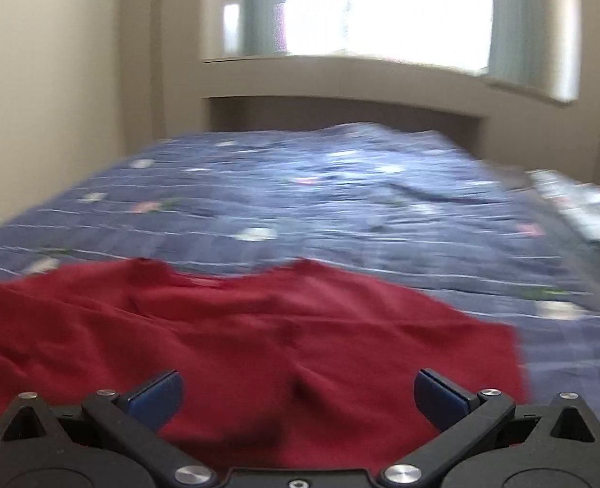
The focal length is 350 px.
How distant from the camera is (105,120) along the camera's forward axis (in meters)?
1.672

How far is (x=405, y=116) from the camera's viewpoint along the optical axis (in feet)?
5.436

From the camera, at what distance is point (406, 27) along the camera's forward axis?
182.0 centimetres

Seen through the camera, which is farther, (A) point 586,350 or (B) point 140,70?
(B) point 140,70

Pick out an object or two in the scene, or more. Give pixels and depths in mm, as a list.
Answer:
- bedspread (342, 204): 527 mm

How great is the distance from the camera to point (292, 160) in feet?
2.697

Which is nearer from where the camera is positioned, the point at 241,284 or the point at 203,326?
the point at 203,326

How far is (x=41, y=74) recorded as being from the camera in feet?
3.781

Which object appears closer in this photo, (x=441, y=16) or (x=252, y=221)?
(x=252, y=221)

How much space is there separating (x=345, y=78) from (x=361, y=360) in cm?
157.0

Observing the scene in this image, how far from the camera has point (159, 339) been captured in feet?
0.767

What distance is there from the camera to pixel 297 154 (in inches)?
34.31

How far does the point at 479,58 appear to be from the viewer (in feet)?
5.771

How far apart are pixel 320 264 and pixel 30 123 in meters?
1.543

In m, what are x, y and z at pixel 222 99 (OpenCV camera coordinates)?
(-0.419, -0.803, 1.838)

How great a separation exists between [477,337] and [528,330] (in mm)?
83

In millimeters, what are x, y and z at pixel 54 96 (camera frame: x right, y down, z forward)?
(-1121, -720, 1274)

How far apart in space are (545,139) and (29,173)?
7.858 ft
